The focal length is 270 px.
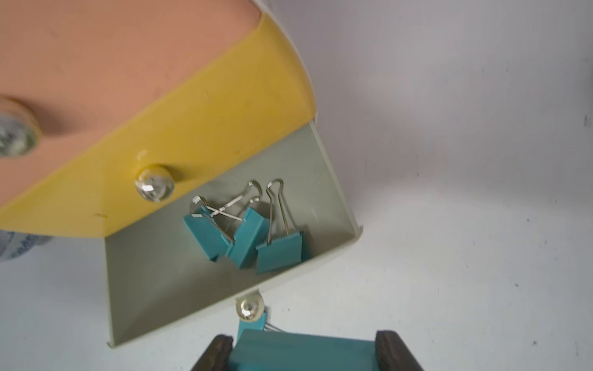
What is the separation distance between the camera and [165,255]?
0.827 feet

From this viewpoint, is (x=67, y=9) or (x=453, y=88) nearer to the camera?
(x=67, y=9)

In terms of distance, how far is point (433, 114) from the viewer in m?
0.26

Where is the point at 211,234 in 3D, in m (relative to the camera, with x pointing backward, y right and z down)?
(-0.250, -0.080, 0.043)

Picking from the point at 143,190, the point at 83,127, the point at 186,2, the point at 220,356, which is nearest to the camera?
the point at 220,356

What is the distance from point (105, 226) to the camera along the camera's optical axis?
8.43 inches

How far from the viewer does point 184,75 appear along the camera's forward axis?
0.376 feet

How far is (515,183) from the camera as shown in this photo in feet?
0.74

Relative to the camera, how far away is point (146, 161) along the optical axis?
15.7 cm

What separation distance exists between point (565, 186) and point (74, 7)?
306 mm

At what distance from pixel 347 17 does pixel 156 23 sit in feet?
0.89

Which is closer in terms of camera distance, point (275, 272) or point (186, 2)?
point (186, 2)

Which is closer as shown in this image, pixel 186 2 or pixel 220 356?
pixel 220 356

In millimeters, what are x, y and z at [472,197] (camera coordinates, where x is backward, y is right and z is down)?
(-231, 143, 9)

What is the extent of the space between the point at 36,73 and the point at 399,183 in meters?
0.25

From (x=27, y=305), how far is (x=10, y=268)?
0.08 meters

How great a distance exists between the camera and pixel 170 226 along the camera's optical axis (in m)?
0.26

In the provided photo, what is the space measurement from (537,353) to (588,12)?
0.26 m

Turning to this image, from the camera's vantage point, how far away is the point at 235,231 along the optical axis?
0.25 m

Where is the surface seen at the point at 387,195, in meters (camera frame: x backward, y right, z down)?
(-0.251, 0.082, 0.009)

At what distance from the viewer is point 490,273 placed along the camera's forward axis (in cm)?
21.7

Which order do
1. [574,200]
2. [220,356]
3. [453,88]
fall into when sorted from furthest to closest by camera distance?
1. [453,88]
2. [574,200]
3. [220,356]
